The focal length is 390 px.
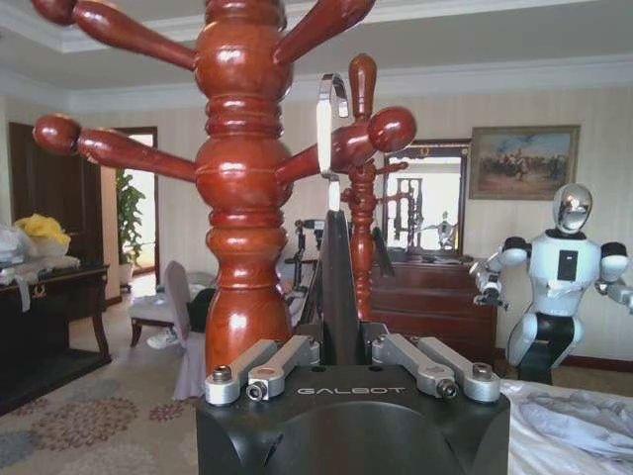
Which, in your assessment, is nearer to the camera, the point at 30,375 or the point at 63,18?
the point at 63,18

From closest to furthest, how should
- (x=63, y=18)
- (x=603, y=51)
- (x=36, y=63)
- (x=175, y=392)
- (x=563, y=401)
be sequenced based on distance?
(x=63, y=18) → (x=563, y=401) → (x=175, y=392) → (x=603, y=51) → (x=36, y=63)

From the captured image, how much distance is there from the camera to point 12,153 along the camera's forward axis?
3.522 metres

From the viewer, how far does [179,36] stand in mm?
2771

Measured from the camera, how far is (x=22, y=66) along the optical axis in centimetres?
341.1

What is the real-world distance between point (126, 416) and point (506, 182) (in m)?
3.300

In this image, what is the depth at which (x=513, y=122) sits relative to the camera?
10.576 ft

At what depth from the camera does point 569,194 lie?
5.626ft

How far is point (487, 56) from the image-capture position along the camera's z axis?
10.070 ft

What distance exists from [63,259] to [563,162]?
392.4 centimetres

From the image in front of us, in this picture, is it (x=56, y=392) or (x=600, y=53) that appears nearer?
(x=56, y=392)

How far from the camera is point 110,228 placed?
4.651 metres

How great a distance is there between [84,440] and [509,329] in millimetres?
3232

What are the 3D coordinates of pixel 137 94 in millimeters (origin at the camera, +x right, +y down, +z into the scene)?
(-1884, -1540, 4036)

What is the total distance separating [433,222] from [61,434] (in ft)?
9.929

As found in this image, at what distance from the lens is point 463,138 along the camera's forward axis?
3.324 m

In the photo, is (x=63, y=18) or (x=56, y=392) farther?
(x=56, y=392)

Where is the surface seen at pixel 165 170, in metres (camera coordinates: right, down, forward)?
(-0.127, -0.059, 0.323)

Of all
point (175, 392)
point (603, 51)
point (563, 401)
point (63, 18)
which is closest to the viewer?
point (63, 18)

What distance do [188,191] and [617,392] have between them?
160.61 inches

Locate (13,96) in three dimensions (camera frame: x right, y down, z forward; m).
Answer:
(-2.845, -1.357, 3.602)

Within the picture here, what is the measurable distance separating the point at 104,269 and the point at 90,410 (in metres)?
1.069

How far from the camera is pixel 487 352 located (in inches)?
117.98
